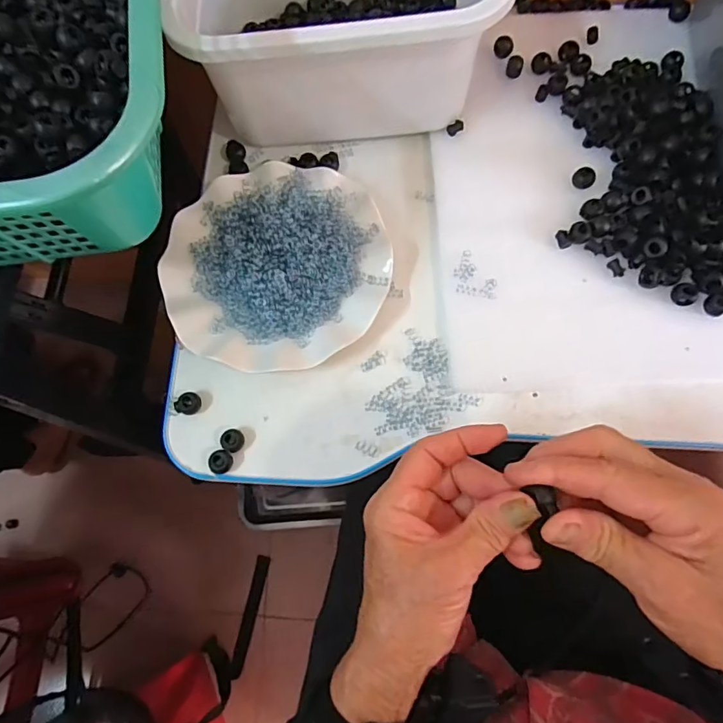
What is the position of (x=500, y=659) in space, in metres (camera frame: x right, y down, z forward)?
(0.112, 0.242, 0.401)

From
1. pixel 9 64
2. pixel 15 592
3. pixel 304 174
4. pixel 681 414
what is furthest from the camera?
pixel 15 592

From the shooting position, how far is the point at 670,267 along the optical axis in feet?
1.305

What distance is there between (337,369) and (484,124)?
0.262 meters

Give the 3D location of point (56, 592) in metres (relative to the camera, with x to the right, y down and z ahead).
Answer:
(-0.560, 0.423, 0.884)

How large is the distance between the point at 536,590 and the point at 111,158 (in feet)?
1.480

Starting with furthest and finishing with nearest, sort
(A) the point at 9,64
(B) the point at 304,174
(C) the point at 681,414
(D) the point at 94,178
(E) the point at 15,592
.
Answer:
1. (E) the point at 15,592
2. (B) the point at 304,174
3. (C) the point at 681,414
4. (A) the point at 9,64
5. (D) the point at 94,178

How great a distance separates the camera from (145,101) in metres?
0.233

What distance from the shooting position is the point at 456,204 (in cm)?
43.6

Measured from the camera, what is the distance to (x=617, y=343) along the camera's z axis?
39.4 centimetres

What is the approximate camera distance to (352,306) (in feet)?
1.309

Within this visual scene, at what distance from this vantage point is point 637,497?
235 mm

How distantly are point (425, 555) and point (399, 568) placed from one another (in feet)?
0.050

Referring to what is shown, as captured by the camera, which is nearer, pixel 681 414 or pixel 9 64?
pixel 9 64

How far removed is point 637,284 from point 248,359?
0.312 meters

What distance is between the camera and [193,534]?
989 millimetres

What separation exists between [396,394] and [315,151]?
0.247 meters

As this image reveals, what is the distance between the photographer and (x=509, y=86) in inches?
18.47

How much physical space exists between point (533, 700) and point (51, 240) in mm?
421

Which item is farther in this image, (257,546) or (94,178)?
(257,546)

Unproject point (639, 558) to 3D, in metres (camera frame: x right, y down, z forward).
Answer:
(0.127, 0.090, 0.231)

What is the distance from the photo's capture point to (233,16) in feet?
1.590
